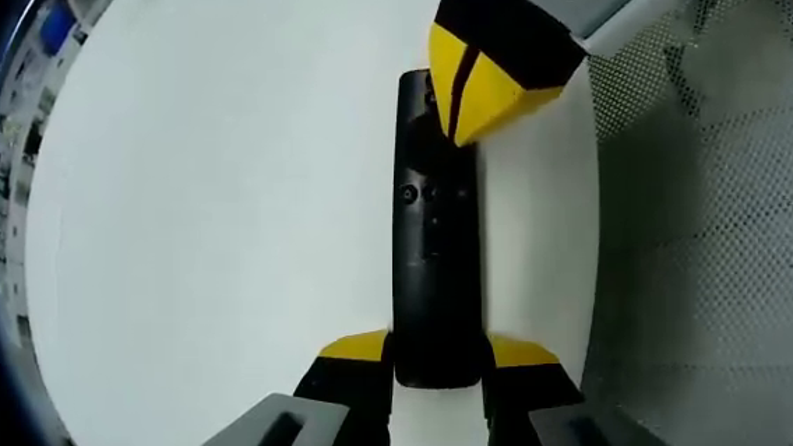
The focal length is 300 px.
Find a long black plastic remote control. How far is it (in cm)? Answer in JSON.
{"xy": [440, 344], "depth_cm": 11.5}
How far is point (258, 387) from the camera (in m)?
0.113
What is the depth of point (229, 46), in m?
0.173
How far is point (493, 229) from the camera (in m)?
0.141
